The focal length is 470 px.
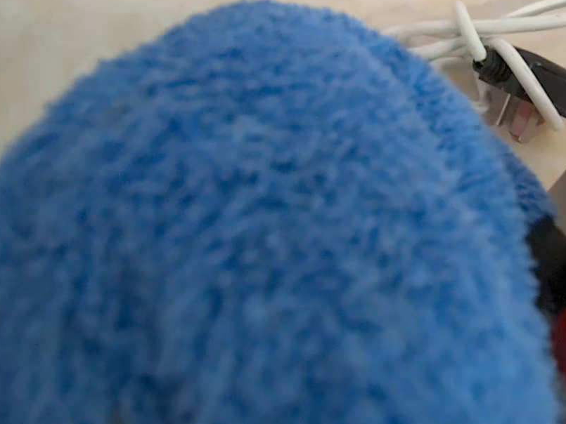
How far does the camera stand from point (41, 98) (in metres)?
0.279

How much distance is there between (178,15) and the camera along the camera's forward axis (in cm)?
28.9

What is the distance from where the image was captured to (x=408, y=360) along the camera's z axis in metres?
0.048

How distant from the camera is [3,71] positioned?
0.288 metres

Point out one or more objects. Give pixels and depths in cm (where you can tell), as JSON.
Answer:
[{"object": "plug", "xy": [530, 71], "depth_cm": 18.5}, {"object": "fluffy blue cloth", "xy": [244, 267]}]

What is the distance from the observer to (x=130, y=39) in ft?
0.943

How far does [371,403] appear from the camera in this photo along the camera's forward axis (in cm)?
4.7

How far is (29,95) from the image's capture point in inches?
11.05
